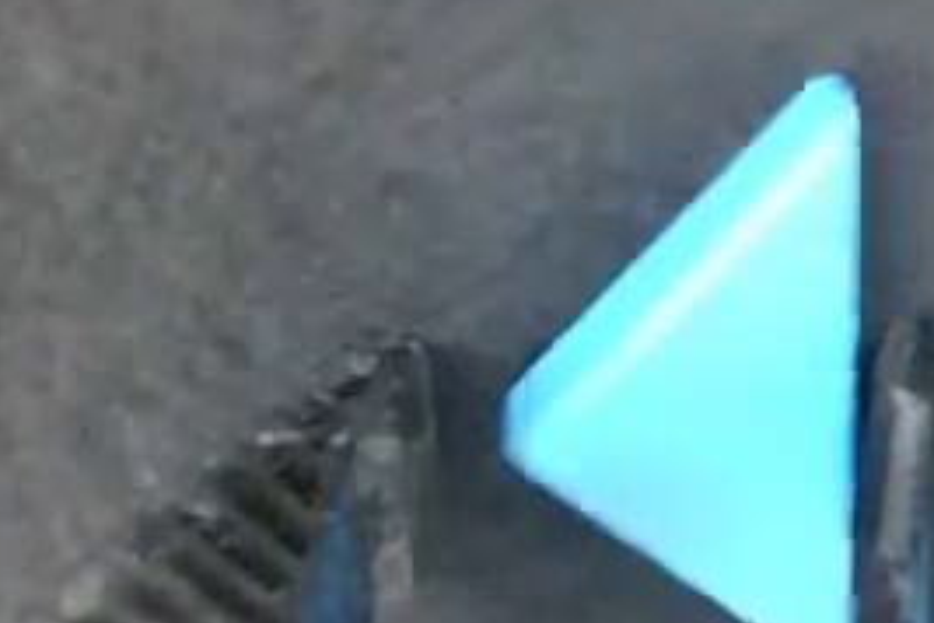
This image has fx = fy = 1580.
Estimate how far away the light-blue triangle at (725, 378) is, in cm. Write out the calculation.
Actual size ≈ 2.5 cm
Endpoints: (519, 378), (858, 378)
Size in the image = 858 - 519 = 339 px
Depth = focal length · actual size / size in the image = 1580 · 2.5 / 339 = 11.7 cm
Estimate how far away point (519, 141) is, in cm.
11.1
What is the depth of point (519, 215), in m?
0.114
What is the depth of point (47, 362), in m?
0.116
